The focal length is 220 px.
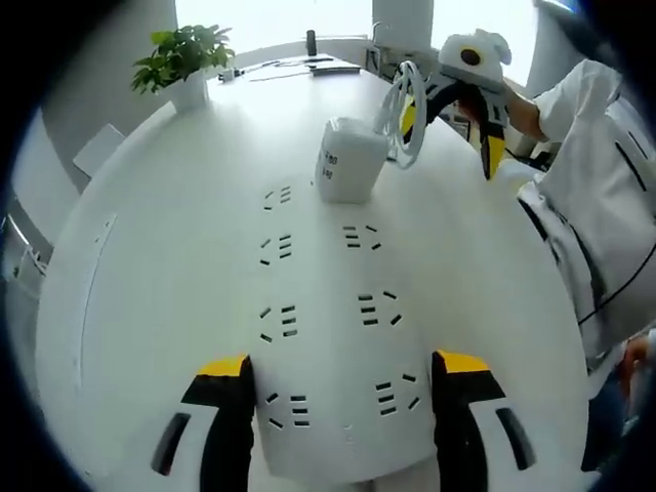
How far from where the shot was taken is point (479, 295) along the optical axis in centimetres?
13.9

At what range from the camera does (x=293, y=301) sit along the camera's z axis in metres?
0.108

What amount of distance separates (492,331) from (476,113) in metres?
0.248

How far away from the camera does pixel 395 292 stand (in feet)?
0.365

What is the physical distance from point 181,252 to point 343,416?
19.0 centimetres

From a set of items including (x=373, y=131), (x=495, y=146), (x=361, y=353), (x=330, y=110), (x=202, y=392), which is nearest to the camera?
(x=202, y=392)

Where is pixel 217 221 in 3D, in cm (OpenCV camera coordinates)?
(-11.5, -3.2, 18.4)

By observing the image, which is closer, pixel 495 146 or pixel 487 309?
pixel 487 309

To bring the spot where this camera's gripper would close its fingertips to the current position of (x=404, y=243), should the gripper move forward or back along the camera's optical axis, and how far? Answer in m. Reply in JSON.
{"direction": "forward", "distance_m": 0.041}

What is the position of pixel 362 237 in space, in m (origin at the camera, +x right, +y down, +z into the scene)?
(0.015, -0.010, 0.128)

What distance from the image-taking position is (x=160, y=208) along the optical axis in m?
0.204

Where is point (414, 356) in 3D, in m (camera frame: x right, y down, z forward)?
(0.038, 0.049, 0.092)

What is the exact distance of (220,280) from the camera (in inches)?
5.99

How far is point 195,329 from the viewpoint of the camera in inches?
5.12

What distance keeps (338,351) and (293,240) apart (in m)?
0.070

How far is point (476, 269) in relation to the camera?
15.2 cm

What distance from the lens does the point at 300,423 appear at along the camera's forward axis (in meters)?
0.074

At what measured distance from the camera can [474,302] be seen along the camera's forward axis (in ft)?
0.449

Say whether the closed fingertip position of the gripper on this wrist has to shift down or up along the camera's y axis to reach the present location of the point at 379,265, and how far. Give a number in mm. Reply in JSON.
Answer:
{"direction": "up", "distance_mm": 44}

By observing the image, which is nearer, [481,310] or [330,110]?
[481,310]

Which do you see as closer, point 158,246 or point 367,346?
point 367,346

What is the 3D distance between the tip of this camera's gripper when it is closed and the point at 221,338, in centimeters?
7.9

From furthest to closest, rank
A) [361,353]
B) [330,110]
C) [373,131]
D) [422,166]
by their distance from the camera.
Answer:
[330,110] → [422,166] → [373,131] → [361,353]

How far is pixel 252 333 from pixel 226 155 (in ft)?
0.844

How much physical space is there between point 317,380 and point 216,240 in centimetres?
14.9

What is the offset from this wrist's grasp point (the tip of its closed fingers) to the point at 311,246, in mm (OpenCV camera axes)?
(-13, -55, 0)

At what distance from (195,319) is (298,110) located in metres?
0.362
